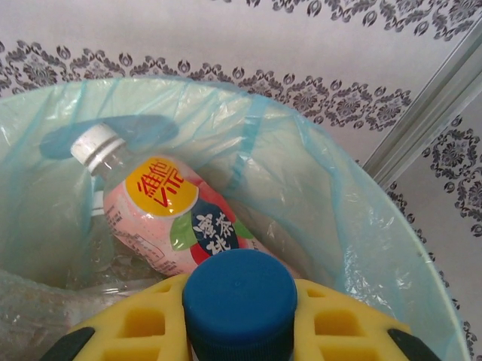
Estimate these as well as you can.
Q: Would pulling the white cap at pixel (99, 137) to the right bring it closer to the centre of the photo?
A: yes
Q: To touch the white cap at pixel (99, 137), would the camera have to travel farther than the blue cap at pixel (239, 297) is from it?
A: yes
Q: From the camera's view, to catch the white cap at pixel (99, 137) before it topples sideways into the blue cap at pixel (239, 297), put the support on its left or right side?
A: right
Q: If the photo is revealed on screen with a downward wipe, which of the white cap at pixel (99, 137) or the blue cap at pixel (239, 297) shows up first?
A: the white cap
